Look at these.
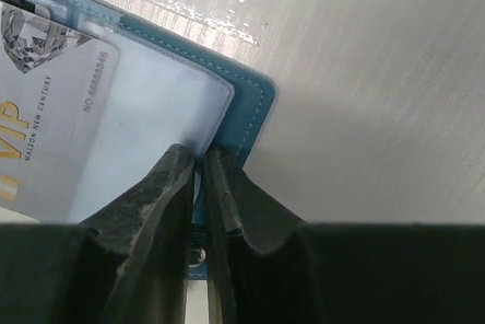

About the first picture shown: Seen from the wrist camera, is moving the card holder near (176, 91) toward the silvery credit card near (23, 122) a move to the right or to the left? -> left
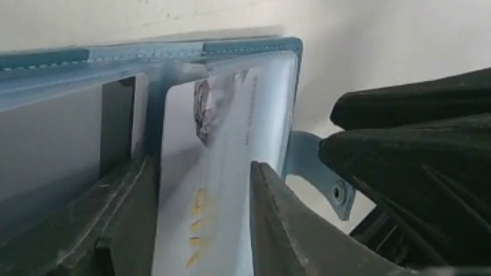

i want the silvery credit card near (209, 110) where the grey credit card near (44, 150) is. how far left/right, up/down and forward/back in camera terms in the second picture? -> left 3.8 centimeters, down 0.9 centimeters, back 4.3 centimeters
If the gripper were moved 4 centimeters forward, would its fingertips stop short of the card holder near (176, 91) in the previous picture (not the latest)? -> nope
